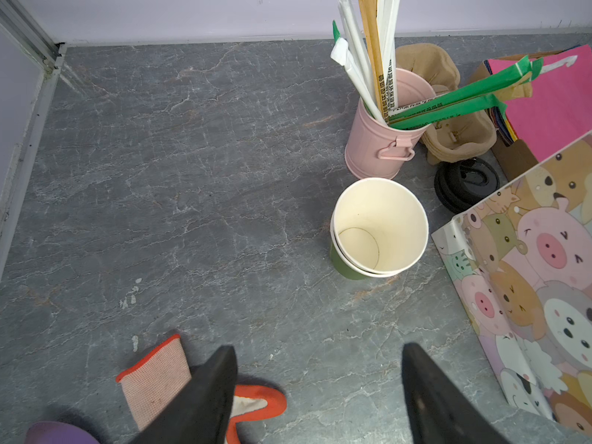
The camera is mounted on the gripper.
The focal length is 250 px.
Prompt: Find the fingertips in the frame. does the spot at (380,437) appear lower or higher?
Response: lower

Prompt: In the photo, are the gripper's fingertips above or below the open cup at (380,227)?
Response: below

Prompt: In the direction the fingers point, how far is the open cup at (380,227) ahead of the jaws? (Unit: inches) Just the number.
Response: 8.2

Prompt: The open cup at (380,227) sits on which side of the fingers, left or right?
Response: right

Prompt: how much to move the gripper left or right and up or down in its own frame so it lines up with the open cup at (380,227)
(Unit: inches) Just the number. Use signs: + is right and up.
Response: 3.3, -2.4

